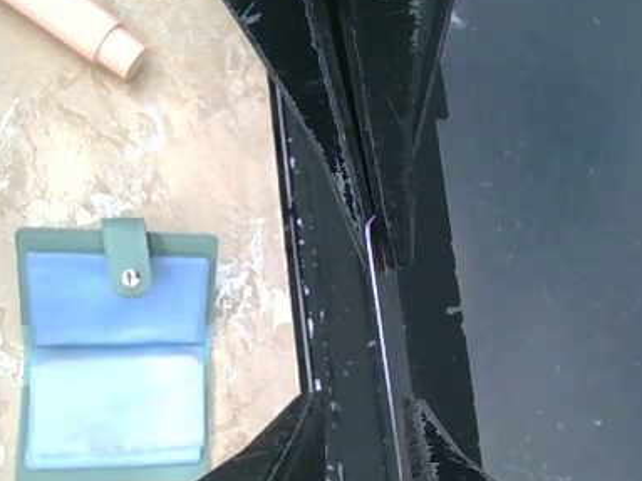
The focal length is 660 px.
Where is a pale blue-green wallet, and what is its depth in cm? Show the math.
Pixel: (114, 297)
Endpoints: (26, 354), (209, 353)
Apparent size = sqrt((209 - 26)^2 + (354 - 353)^2) = 183 px
Actual size ≈ 10.1 cm
Depth = focal length * actual size / apparent size = 660 * 10.1 / 183 = 36.4 cm
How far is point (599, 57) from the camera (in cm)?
55.2
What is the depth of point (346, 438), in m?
0.429
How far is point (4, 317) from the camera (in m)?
0.376
